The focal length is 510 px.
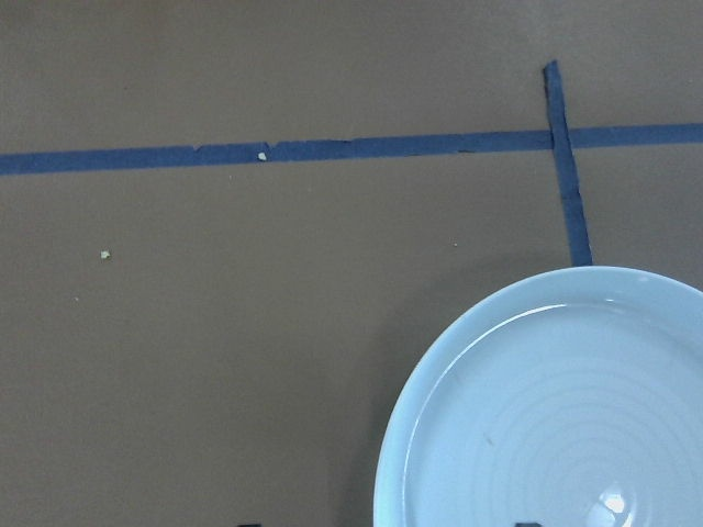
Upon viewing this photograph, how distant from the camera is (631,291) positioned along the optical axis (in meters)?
0.214

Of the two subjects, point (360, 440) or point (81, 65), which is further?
point (81, 65)

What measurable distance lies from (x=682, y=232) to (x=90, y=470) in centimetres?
28.5

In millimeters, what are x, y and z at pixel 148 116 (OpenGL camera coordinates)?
(-96, 71, -241)

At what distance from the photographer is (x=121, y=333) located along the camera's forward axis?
0.732ft

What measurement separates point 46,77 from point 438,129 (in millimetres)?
189

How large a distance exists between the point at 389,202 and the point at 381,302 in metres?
0.047

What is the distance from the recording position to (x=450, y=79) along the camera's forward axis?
0.826 feet

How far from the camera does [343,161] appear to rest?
24.2 cm

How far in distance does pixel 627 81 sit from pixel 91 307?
27.8cm

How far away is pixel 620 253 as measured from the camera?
0.237 m

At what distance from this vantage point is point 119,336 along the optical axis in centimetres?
22.3

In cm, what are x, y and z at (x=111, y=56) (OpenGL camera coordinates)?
(-11.6, 10.1, -24.6)

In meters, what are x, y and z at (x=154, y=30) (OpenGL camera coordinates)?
(-0.097, 0.116, -0.250)

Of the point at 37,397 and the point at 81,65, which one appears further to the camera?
the point at 81,65

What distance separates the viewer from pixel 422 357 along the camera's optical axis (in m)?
0.227

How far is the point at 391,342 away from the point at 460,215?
0.222 ft

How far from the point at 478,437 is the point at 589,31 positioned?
0.208 meters

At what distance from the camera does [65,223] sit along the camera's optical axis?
23.0cm

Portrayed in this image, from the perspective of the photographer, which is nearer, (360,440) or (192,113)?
(360,440)

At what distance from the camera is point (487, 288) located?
0.235 meters
